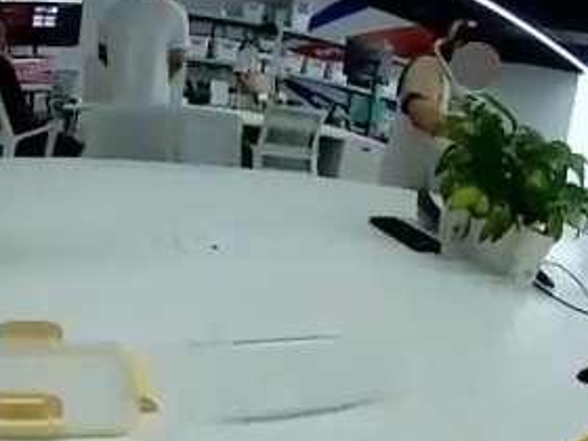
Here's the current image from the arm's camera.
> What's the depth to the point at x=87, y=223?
25 inches
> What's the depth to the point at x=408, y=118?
66 inches
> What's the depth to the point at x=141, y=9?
93 inches
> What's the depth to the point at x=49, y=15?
109 inches
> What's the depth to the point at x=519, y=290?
30 inches
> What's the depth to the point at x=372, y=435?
13 inches
